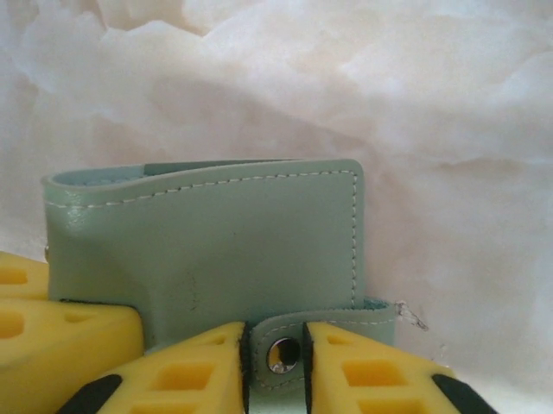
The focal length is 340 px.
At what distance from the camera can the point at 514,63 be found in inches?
3.45

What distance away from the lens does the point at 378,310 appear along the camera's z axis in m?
0.09

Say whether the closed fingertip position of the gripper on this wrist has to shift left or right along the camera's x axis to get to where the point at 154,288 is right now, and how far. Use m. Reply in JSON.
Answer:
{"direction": "left", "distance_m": 0.029}

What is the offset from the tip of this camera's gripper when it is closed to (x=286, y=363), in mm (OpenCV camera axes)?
(2, 5, -5)

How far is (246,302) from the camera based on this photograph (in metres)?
0.09

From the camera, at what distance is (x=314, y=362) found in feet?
0.23

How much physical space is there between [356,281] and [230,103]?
0.213ft

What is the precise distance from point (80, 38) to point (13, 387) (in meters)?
0.11

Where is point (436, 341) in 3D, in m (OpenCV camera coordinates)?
(0.048, 0.039, 0.100)

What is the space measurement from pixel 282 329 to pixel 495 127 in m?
0.08

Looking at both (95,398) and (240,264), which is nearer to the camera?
(95,398)

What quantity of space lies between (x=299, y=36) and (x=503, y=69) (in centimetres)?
5.6

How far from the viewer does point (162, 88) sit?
10.9 cm

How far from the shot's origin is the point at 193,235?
80 mm

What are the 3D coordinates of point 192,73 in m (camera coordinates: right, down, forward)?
(-0.026, -0.043, 0.106)

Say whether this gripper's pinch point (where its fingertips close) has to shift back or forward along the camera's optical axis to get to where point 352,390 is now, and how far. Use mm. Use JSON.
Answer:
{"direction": "back", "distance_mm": 35}

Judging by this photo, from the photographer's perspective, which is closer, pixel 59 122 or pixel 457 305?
pixel 457 305

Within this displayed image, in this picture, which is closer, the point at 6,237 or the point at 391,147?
the point at 391,147

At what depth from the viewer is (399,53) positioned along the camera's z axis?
9.3 cm

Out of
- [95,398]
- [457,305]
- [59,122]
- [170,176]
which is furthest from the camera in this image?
[59,122]

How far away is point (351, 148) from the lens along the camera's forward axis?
0.10m

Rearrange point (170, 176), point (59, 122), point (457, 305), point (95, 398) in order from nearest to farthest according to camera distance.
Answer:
point (95, 398) < point (170, 176) < point (457, 305) < point (59, 122)

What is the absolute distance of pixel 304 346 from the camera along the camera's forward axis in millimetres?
83

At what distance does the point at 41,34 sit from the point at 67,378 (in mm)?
116

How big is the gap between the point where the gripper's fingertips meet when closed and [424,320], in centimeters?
4.4

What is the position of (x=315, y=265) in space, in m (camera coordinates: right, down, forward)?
(0.010, 0.014, 0.089)

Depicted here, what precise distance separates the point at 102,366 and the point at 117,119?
0.262ft
